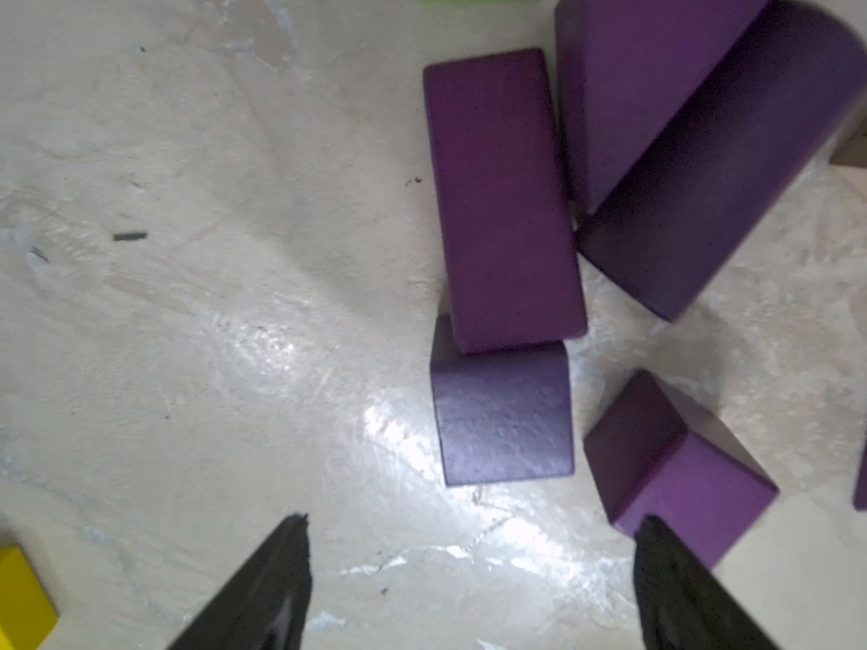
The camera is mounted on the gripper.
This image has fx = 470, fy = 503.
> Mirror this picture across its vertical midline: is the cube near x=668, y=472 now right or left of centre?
left
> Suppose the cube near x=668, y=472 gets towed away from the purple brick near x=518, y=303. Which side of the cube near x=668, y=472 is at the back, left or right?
left
